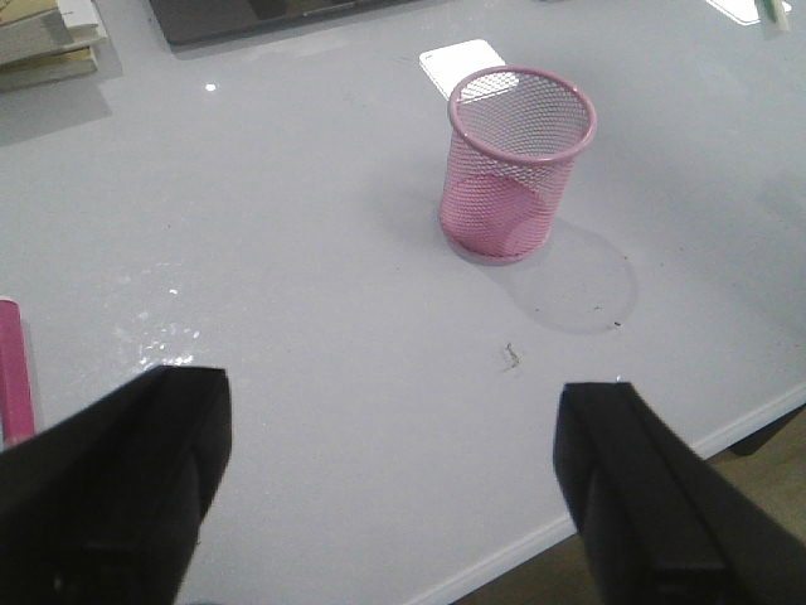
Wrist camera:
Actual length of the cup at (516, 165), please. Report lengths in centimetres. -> 12.7 cm
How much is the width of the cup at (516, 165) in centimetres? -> 7.7 cm
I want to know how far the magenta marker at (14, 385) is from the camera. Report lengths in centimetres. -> 35.2 cm
